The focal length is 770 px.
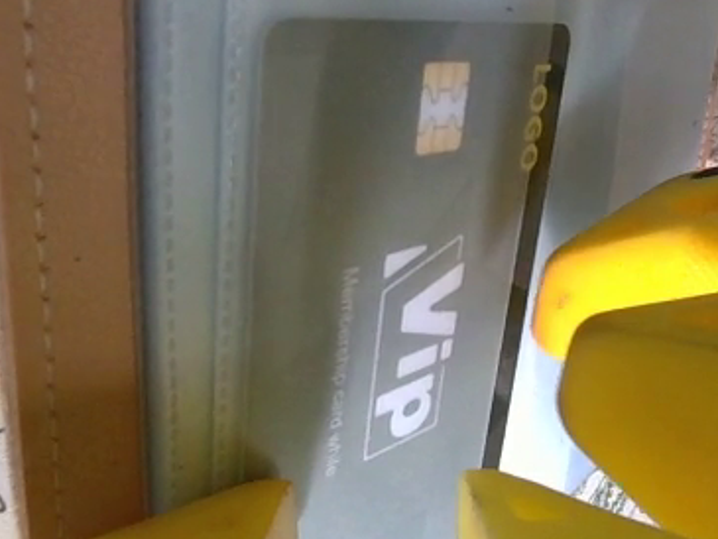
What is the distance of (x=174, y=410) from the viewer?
0.264 ft

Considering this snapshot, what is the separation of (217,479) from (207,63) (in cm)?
4.7

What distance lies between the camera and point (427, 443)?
0.397ft

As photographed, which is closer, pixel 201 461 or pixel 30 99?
pixel 30 99

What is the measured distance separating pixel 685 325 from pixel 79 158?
6.3cm

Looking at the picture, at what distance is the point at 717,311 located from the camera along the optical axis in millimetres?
83

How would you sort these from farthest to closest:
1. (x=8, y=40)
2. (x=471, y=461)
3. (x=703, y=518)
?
1. (x=471, y=461)
2. (x=703, y=518)
3. (x=8, y=40)

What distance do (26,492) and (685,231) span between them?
9.0cm

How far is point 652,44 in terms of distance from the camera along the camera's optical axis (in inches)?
5.36

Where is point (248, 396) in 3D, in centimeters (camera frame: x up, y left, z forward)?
(-1.4, 1.2, 8.8)

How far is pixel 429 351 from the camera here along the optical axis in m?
0.112

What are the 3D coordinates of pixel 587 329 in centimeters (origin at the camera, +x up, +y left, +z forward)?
(-0.7, -2.7, 9.0)

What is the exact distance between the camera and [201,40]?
0.224 ft

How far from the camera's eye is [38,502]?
7.5 cm

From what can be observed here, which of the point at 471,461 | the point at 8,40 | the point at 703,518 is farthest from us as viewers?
the point at 471,461

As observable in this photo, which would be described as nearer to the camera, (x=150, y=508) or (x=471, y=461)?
(x=150, y=508)

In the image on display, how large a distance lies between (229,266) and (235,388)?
0.015 meters

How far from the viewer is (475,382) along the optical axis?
12.5cm

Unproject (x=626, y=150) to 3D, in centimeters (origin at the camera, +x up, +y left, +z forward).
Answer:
(2.2, -5.0, 14.1)

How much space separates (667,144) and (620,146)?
0.072ft

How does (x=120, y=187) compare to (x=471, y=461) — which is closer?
(x=120, y=187)

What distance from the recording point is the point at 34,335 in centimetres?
6.9

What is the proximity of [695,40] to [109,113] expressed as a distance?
126 mm
